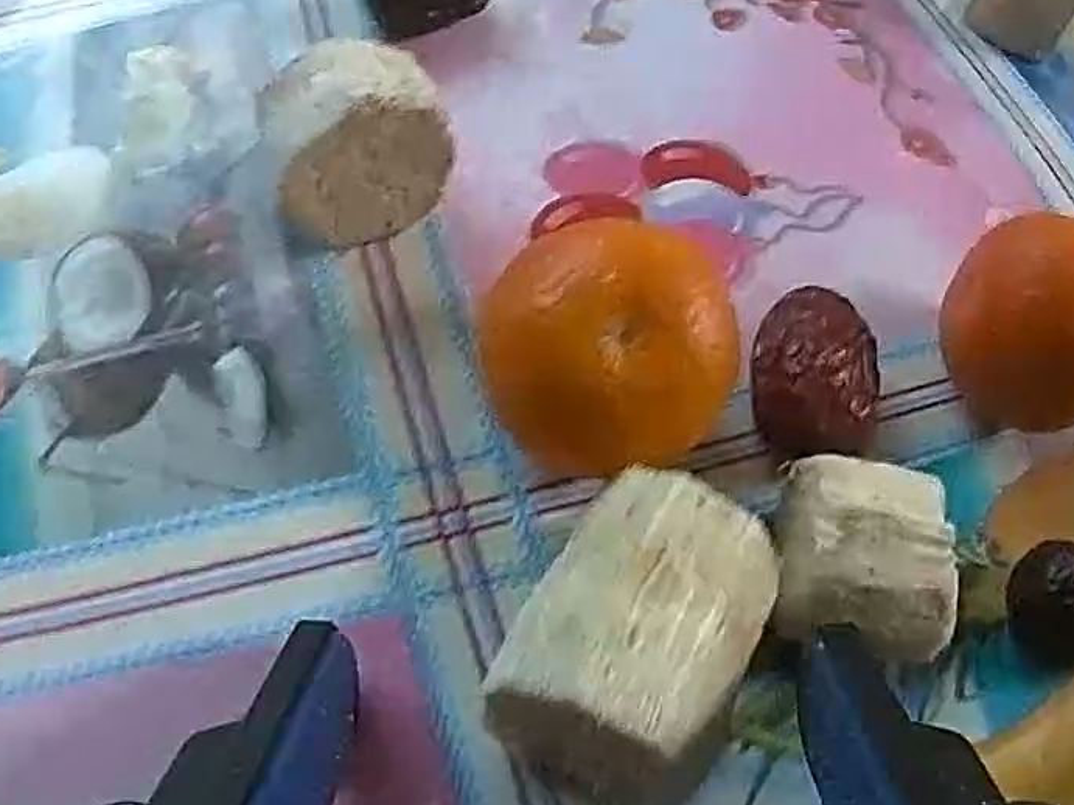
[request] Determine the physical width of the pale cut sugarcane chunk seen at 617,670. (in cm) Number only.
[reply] 2.5
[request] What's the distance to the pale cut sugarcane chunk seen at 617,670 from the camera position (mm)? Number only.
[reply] 100
